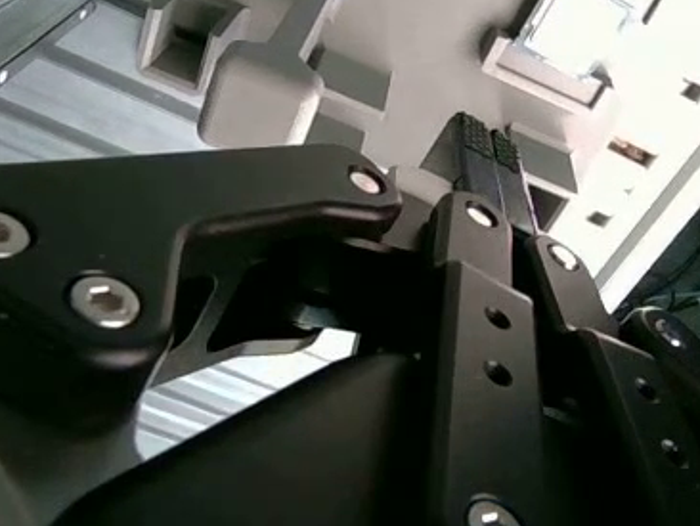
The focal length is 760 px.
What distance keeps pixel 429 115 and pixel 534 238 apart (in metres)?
0.235

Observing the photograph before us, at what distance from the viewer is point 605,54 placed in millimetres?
324

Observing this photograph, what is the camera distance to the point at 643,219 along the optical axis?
0.388m

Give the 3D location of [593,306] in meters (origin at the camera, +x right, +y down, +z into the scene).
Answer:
(0.040, 0.007, 0.121)

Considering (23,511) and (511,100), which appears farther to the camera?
(511,100)

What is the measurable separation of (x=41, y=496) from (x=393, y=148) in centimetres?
31.3

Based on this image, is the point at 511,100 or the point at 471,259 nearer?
the point at 471,259

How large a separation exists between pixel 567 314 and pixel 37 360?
0.244 ft

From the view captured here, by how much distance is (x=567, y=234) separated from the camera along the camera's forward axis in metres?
0.393

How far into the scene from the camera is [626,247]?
1.301 ft

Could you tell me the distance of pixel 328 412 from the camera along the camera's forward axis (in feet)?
0.264

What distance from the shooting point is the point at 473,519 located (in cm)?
6.6

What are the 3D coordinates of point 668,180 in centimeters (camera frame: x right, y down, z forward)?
(16.1, -4.2, 36.9)

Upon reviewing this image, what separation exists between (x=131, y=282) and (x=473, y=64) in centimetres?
28.7

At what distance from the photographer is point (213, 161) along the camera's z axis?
104 mm

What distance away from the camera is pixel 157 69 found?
32.0 cm

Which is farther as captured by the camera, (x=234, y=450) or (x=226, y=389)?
(x=226, y=389)
